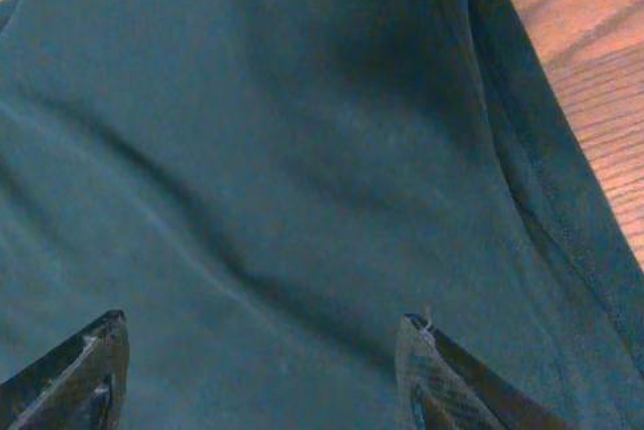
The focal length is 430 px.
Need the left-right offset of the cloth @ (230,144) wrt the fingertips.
left: 1.9 cm
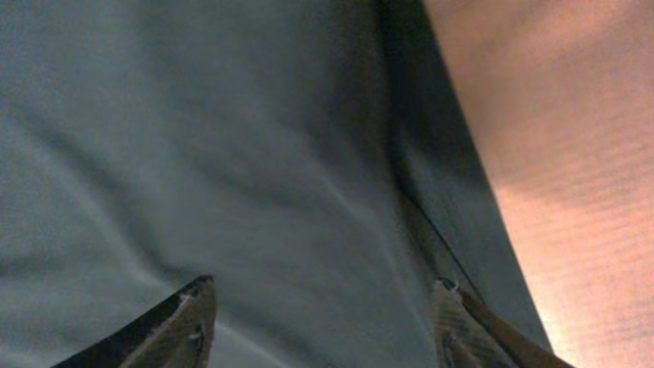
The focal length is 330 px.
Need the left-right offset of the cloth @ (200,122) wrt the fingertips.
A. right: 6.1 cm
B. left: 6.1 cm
B. left: 6.1 cm
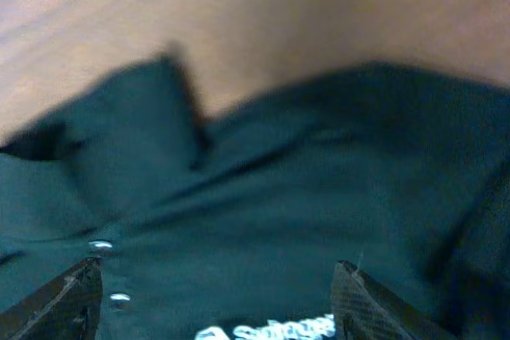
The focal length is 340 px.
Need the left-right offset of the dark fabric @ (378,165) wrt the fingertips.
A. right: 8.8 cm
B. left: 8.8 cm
A. right: 8.8 cm
